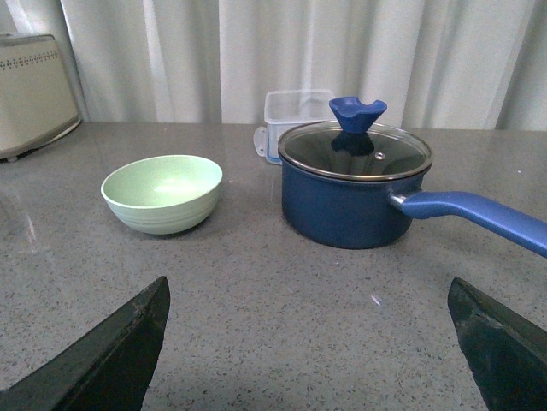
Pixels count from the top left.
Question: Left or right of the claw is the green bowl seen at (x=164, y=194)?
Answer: left

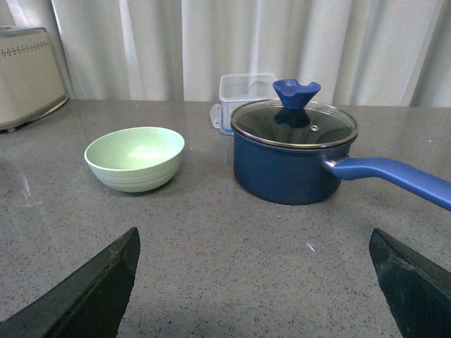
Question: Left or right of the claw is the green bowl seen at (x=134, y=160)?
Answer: left

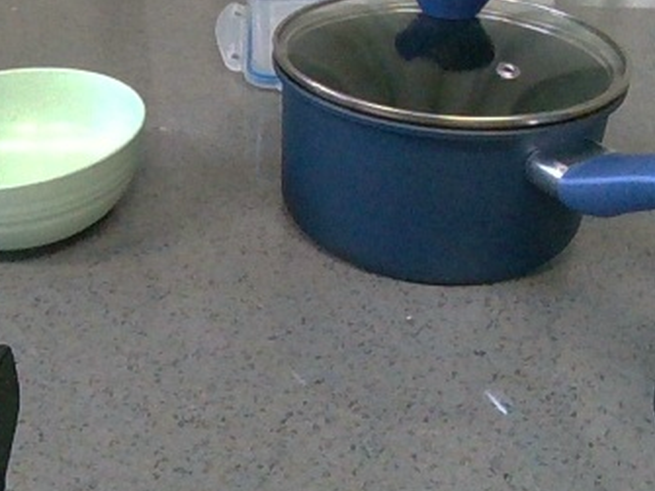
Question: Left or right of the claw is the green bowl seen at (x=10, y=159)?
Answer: left

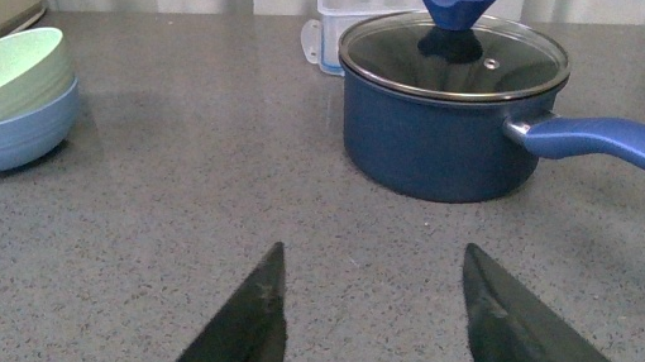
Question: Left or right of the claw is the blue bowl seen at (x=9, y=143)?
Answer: left

